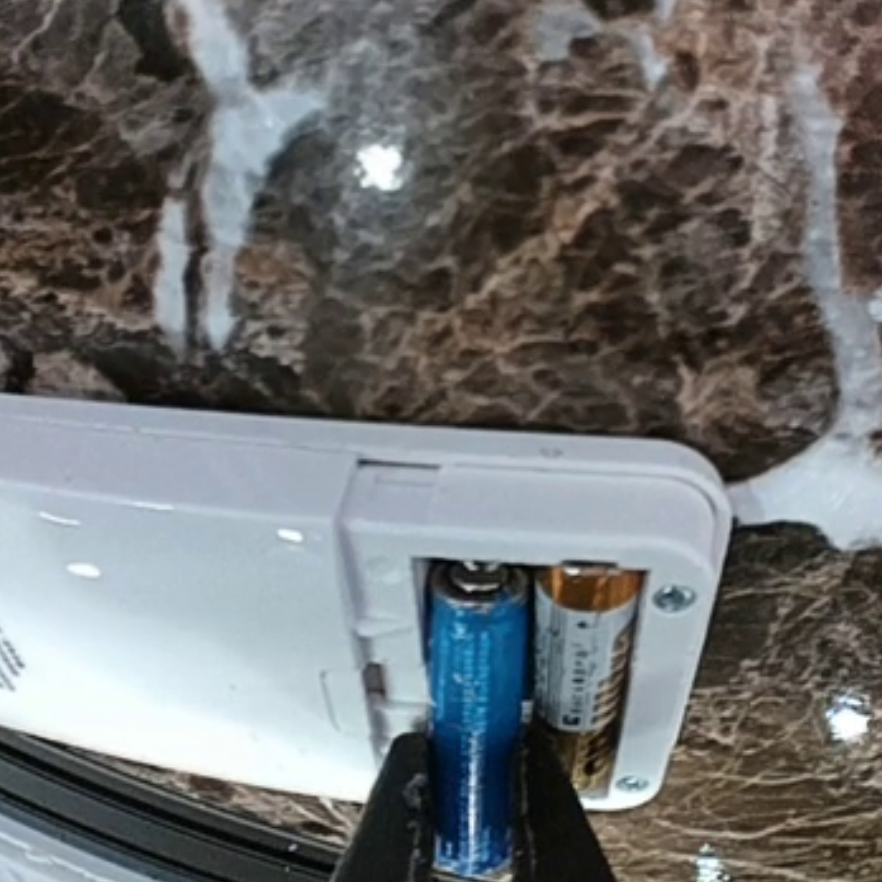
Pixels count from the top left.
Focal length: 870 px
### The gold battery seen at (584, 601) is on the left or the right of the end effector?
Right

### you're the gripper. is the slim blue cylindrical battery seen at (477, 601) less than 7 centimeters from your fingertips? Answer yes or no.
Yes

